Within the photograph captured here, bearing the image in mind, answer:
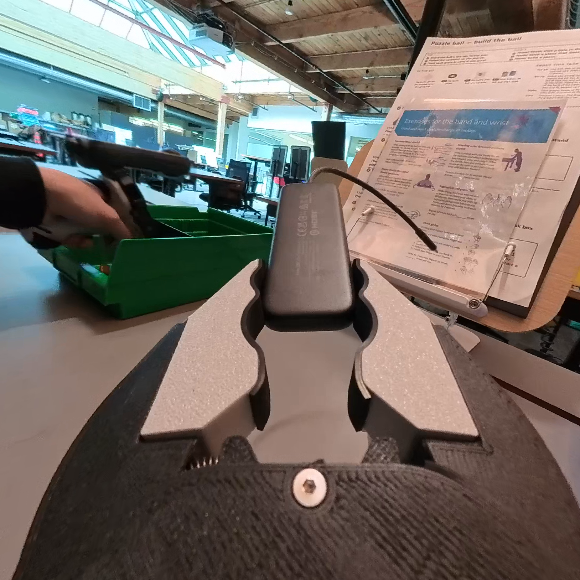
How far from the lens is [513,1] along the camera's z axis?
245.1cm

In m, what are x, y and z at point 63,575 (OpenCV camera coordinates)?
(-0.032, 0.040, 0.043)

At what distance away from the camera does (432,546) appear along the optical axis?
0.138ft

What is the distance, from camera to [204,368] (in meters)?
0.078

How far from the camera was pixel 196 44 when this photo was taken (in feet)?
15.501

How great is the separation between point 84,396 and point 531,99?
2.056 ft

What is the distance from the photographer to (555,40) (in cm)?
39.5

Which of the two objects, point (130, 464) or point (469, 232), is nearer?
point (130, 464)

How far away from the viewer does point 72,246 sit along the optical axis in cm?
36.6

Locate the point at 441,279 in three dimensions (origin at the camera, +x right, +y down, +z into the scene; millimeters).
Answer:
(197, -14, 356)

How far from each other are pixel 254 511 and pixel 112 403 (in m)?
0.044

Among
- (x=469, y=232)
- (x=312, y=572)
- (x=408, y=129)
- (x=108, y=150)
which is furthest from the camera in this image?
(x=408, y=129)

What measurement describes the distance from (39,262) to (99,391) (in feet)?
1.108

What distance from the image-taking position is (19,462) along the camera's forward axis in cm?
19.3

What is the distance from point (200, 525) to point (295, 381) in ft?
0.874

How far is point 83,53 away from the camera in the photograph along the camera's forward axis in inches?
206.69

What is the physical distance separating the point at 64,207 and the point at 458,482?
1.328ft

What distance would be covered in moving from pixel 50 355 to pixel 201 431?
0.303 m

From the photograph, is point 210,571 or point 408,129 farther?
point 408,129

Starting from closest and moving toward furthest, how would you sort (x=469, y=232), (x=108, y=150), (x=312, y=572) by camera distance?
(x=312, y=572), (x=108, y=150), (x=469, y=232)

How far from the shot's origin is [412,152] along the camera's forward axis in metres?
0.436

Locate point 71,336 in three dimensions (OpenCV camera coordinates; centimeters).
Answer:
(-22.4, 4.8, 31.7)

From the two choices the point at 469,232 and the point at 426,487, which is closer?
the point at 426,487
